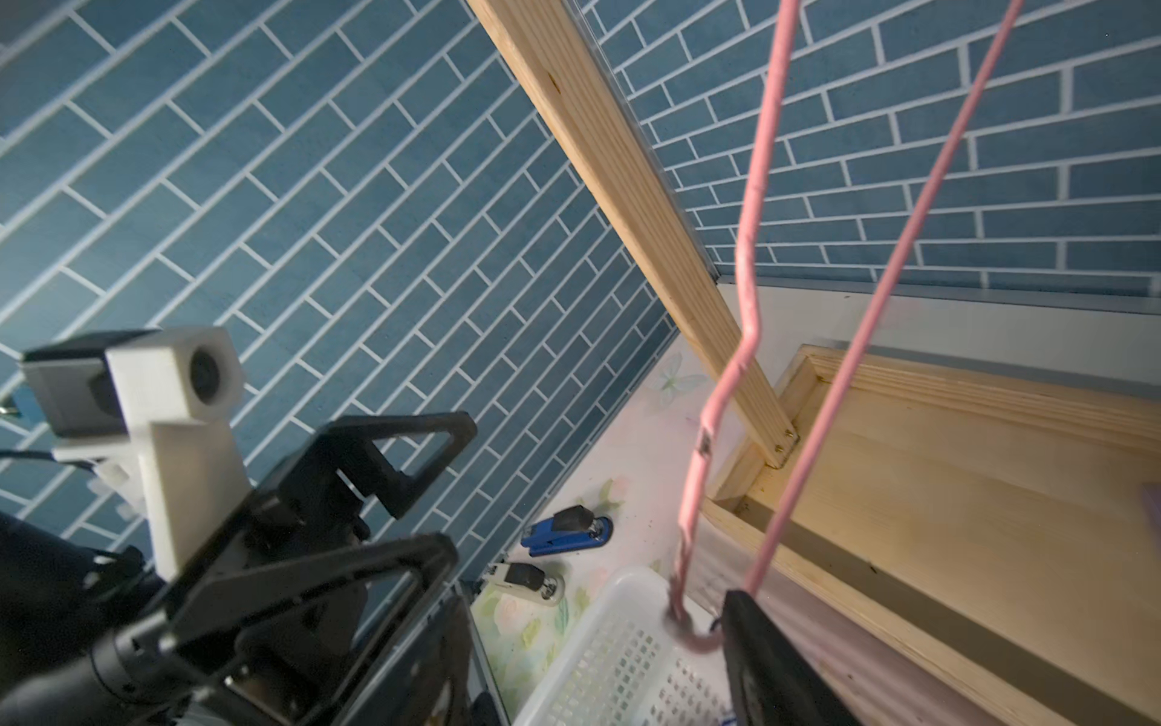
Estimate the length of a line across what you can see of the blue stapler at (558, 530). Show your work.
Real size ≈ 14.1 cm
Edges: (522, 536), (611, 522)
Size in the image = √((611 − 522)² + (536 − 522)²) = 90 px
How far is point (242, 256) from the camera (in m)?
0.48
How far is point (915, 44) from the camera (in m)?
0.38
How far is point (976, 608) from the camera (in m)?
0.32
